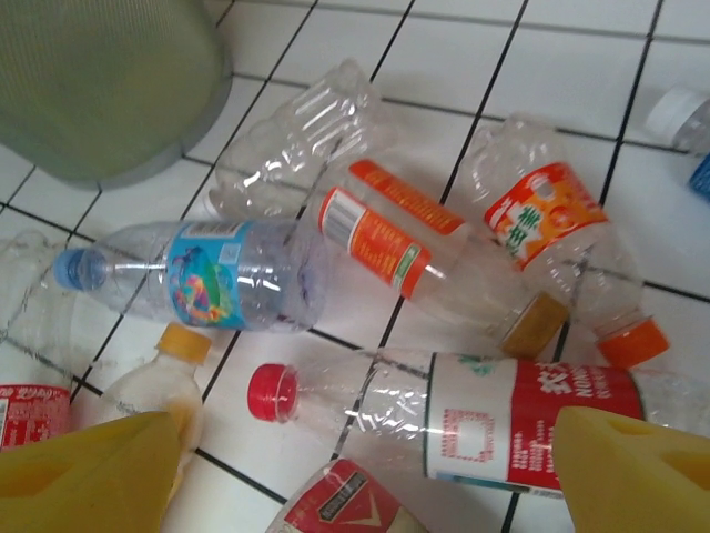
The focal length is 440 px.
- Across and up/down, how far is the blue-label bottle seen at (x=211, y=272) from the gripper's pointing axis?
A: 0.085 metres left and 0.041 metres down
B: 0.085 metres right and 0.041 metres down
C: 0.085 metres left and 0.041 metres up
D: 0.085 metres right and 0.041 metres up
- A
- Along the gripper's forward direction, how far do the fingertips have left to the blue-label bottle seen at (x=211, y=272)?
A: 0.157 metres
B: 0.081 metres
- A
